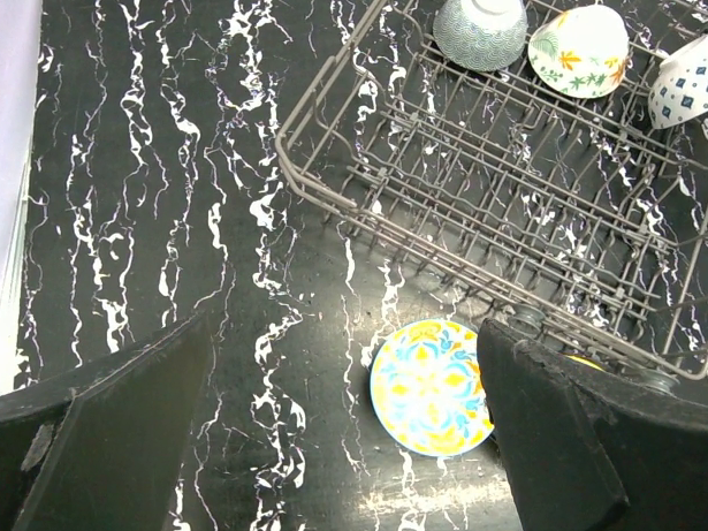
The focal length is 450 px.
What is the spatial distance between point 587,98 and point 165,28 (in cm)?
53.1

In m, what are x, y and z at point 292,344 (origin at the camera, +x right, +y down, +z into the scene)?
(-0.062, 0.081, 0.461)

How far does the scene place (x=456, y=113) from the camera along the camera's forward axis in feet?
1.782

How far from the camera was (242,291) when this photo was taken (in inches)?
18.58

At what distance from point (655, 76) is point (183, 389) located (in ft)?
2.232

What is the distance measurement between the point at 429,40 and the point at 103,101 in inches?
15.93

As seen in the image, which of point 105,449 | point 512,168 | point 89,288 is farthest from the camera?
point 512,168

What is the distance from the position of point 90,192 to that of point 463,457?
484mm

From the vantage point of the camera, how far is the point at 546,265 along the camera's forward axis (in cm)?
49.9

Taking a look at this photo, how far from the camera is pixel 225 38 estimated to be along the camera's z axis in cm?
55.5

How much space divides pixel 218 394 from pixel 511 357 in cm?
38.3

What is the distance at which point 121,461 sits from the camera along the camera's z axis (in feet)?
0.286

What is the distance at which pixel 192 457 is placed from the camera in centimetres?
42.7

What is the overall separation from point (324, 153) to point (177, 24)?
0.257m

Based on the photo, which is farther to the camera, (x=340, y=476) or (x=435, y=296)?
(x=435, y=296)

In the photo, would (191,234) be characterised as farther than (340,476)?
Yes

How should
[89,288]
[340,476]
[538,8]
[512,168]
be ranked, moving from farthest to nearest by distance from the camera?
1. [538,8]
2. [512,168]
3. [89,288]
4. [340,476]

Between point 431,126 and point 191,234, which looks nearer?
point 191,234

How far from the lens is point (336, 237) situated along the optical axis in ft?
1.619

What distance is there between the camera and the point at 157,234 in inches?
19.04

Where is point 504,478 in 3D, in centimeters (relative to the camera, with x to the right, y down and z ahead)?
(14.7, 20.7, 43.8)

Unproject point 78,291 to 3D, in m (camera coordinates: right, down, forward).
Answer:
(-0.287, 0.028, 0.463)

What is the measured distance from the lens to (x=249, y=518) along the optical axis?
16.38 inches
